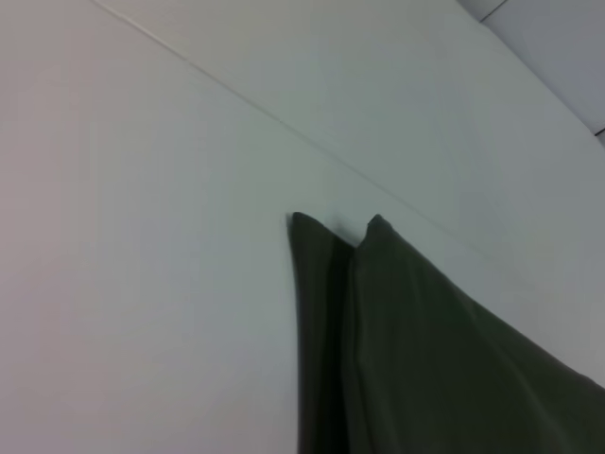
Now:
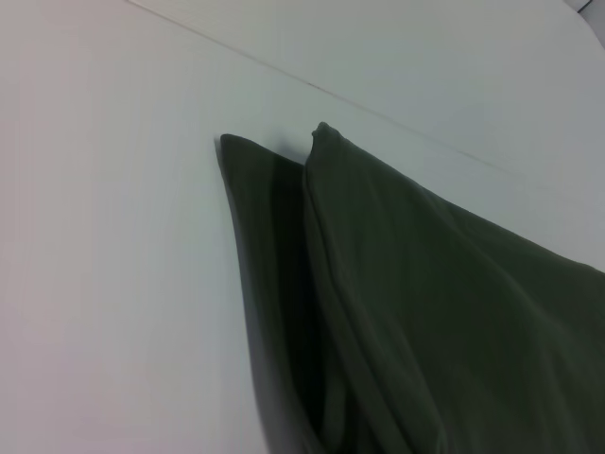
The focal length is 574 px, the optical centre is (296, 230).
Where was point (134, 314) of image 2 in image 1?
[214, 361]
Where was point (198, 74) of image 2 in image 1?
[278, 156]
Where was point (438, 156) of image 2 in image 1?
[467, 255]
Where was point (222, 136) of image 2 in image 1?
[294, 214]
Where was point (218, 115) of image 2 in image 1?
[291, 194]
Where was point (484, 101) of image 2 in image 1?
[509, 209]
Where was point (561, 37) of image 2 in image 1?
[582, 156]
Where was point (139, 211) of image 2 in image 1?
[224, 271]
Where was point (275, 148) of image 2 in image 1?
[333, 229]
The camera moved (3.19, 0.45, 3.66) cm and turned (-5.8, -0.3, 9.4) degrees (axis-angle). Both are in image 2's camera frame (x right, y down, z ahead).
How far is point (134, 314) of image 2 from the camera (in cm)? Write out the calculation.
Match in image 1: (214, 361)
Lens distortion: small
Without the rotation = (214, 361) rotated by (5.8, 0.3, -9.4) degrees = (236, 312)
Parallax in x = 236 - 134 = 102 px
Pixels from centre = 236 - 296 = -60 px
Depth = (focal length · move right - pixels from centre · move ahead) / parallax = (574 · 3.19 - (-60) · 3.66) / 102 = (1831.06 - (-219.6)) / 102 = 2050.66 / 102 = 20.1 cm
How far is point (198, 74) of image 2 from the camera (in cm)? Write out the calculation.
Match in image 1: (278, 156)
Lens distortion: small
Without the rotation = (278, 156) rotated by (5.8, 0.3, -9.4) degrees = (264, 100)
Parallax in x = 264 - 198 = 66 px
Pixels from centre = 264 - 296 = -32 px
Depth = (focal length · move right - pixels from centre · move ahead) / parallax = (574 · 3.19 - (-32) · 3.66) / 66 = (1831.06 - (-117.12)) / 66 = 1948.18 / 66 = 29.5 cm
